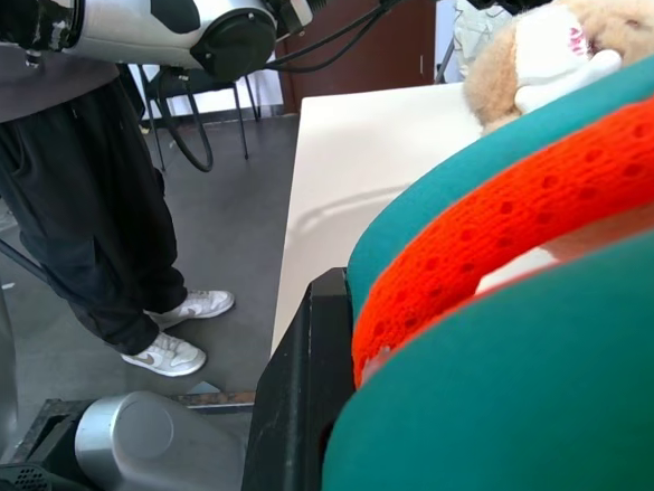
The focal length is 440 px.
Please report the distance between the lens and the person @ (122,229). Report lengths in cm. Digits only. 95.6
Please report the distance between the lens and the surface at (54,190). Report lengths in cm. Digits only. 79.1
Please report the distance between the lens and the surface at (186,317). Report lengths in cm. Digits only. 121.0
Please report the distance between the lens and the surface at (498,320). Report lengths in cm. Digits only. 5.5
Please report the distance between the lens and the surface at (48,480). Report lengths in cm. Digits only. 29.4
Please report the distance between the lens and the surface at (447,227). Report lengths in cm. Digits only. 6.5
